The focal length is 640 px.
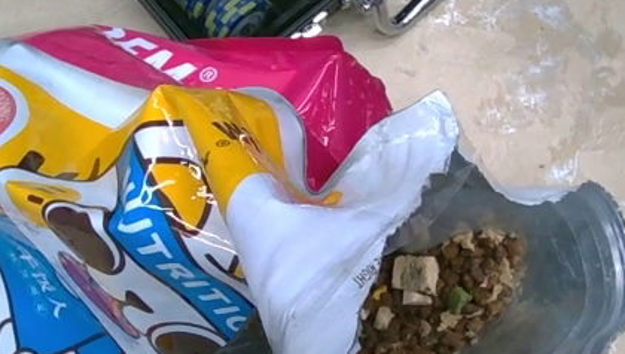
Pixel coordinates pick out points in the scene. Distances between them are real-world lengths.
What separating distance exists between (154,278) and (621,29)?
1.232 ft

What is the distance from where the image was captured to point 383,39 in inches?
15.63

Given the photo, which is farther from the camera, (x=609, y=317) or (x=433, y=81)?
(x=433, y=81)

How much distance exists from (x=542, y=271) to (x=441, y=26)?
0.621 ft

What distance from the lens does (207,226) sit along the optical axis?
0.13m

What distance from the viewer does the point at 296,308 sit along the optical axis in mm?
102

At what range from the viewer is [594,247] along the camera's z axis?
0.822 feet

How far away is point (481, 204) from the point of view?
0.27 metres

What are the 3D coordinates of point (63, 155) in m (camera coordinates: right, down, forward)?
(-0.059, -0.005, 0.154)

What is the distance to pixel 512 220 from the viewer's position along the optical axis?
0.895 ft

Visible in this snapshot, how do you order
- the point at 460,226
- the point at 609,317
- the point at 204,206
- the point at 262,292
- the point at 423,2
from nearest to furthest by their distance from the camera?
the point at 262,292
the point at 204,206
the point at 609,317
the point at 460,226
the point at 423,2

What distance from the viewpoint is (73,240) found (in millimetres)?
150

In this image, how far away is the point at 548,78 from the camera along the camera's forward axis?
403 mm

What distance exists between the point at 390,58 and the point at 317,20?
0.06m

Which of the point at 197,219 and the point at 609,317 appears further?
the point at 609,317

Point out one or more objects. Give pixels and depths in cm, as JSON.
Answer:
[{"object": "printed pet-food bag", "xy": [60, 220], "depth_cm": 15.0}]

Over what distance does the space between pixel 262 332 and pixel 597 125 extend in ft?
1.15

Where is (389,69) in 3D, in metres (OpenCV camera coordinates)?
(0.047, -0.066, 0.394)
